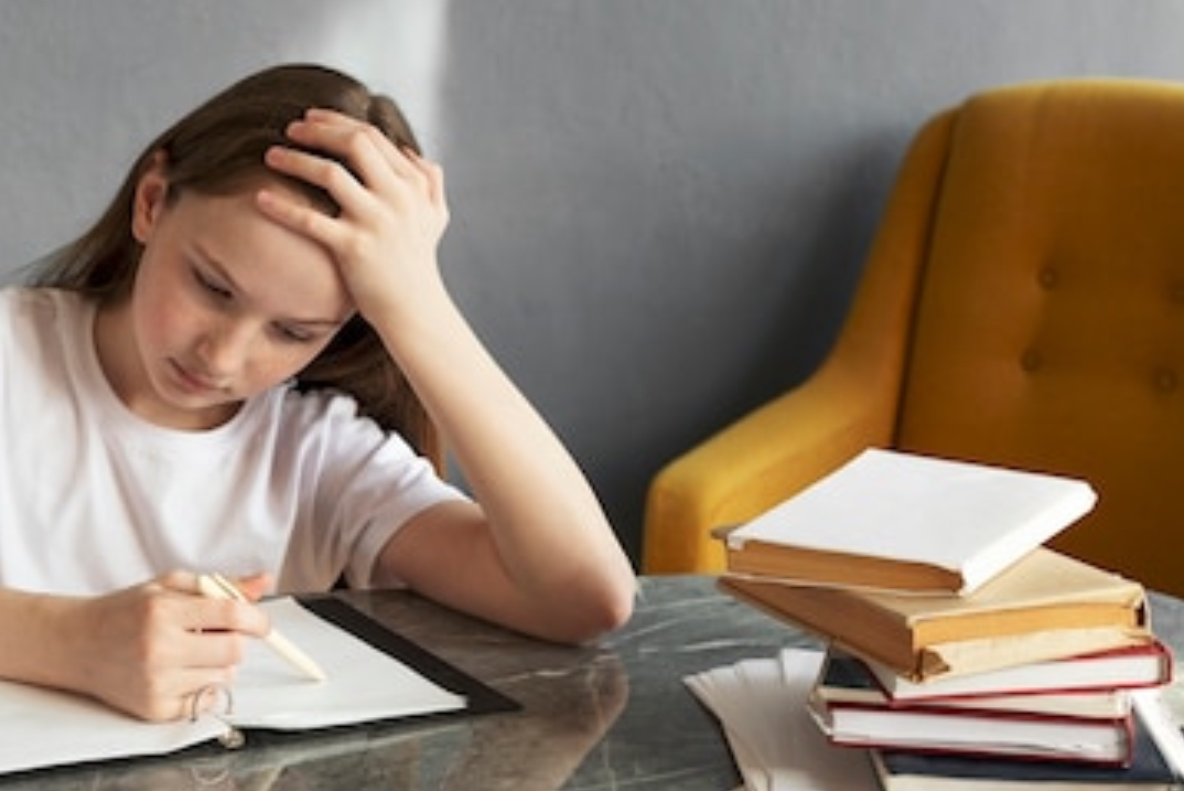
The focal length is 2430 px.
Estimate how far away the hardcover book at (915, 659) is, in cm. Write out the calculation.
Opposite edges: (739, 600), (1147, 630)
Physical size ≈ 22.7 cm
Size in the image = √((1147 - 739)² + (630 - 600)²) = 409 px
Distance from the camera = focal length · physical size / size in the image = 2430 · 22.7 / 409 = 134.9 cm
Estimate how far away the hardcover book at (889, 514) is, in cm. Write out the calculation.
Opposite edges: (727, 567), (1097, 498)
Physical size ≈ 22.0 cm
Size in the image = √((1097 - 727)² + (567 - 498)²) = 376 px
Distance from the camera = focal length · physical size / size in the image = 2430 · 22.0 / 376 = 142.2 cm
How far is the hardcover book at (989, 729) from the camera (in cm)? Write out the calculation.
Opposite edges: (816, 721), (1135, 729)
Physical size ≈ 17.7 cm
Size in the image = √((1135 - 816)² + (729 - 721)²) = 319 px
Distance from the camera = focal length · physical size / size in the image = 2430 · 17.7 / 319 = 134.8 cm
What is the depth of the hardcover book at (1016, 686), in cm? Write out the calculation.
Opposite edges: (815, 686), (1173, 677)
Physical size ≈ 19.9 cm
Size in the image = √((1173 - 815)² + (686 - 677)²) = 358 px
Distance from the camera = focal length · physical size / size in the image = 2430 · 19.9 / 358 = 135.1 cm
